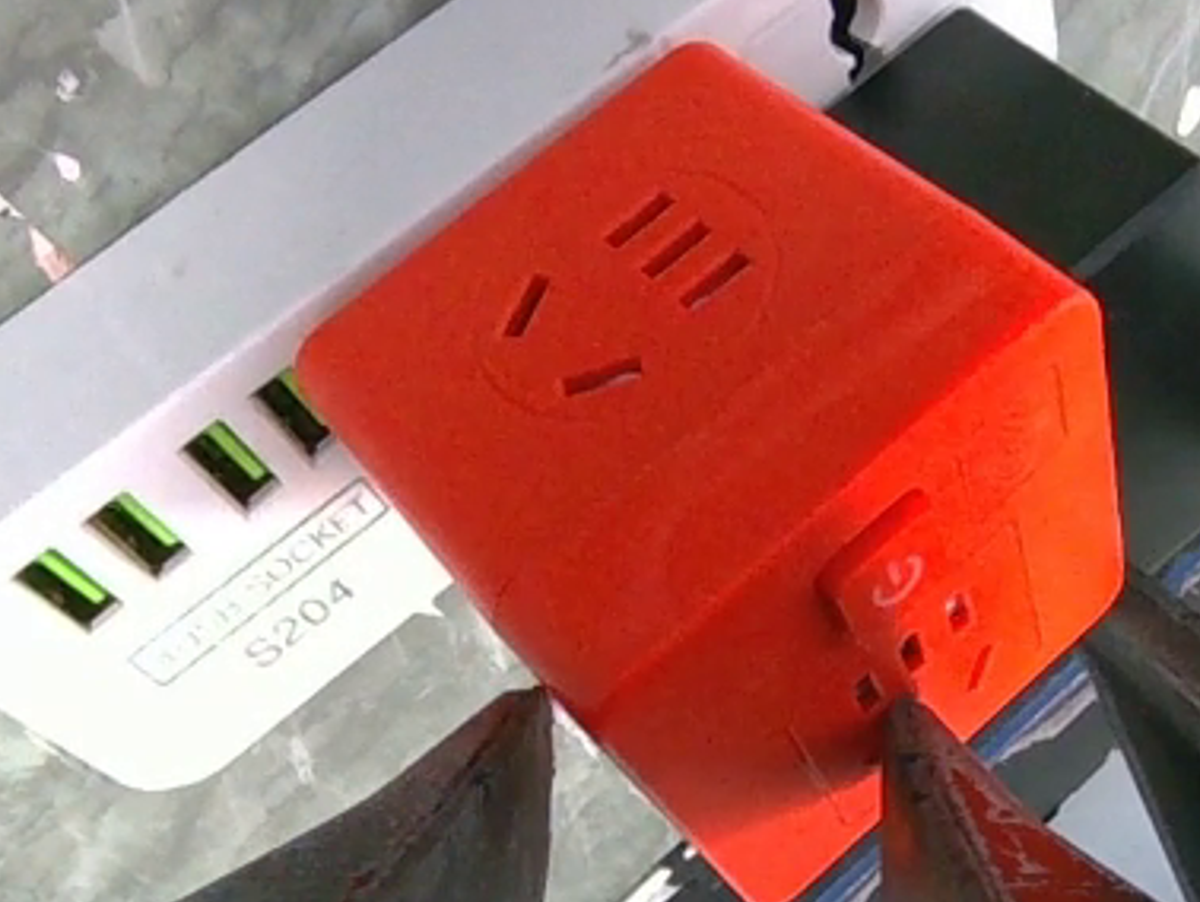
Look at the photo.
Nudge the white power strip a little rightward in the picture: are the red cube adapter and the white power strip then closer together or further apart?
closer together

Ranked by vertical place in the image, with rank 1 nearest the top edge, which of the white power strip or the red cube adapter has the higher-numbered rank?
the white power strip

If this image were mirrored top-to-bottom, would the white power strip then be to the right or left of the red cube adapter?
left

